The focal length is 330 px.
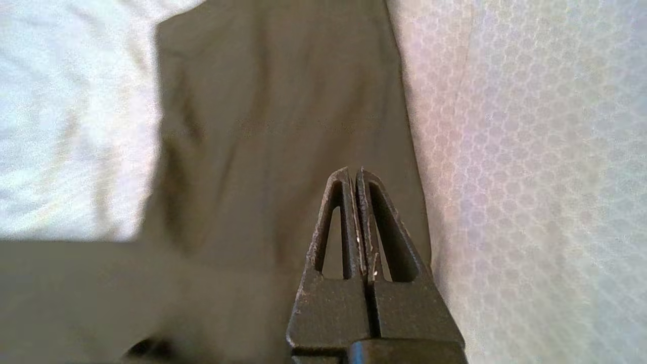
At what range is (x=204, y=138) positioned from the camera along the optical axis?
0.231 metres

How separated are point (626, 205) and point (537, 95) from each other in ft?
0.208

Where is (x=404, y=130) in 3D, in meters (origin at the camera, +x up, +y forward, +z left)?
(0.031, 0.184, -0.045)

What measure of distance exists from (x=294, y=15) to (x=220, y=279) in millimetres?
185

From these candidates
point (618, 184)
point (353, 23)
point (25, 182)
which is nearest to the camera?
point (618, 184)

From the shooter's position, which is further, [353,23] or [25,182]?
[25,182]

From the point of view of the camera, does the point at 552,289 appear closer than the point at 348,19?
Yes

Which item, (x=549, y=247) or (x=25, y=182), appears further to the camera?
(x=25, y=182)

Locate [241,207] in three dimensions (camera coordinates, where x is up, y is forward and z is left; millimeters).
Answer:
(-14, 208, 53)

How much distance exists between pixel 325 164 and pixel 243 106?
0.254 feet

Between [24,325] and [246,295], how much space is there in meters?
0.209

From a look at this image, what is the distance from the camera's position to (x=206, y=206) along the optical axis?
218 millimetres

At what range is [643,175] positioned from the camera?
141 millimetres

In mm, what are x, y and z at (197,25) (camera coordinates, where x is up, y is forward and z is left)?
(129, 259, 102)

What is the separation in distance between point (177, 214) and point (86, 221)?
4.41 inches

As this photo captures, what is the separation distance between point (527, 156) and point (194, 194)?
0.202 meters

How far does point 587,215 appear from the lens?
0.147 meters

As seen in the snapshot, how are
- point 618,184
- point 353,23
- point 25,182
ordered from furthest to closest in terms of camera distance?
point 25,182
point 353,23
point 618,184

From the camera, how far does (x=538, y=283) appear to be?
150 mm

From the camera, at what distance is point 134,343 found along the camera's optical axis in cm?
22.2

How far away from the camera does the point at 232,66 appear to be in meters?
0.237

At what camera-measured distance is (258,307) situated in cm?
19.3

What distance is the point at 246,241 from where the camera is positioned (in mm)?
202
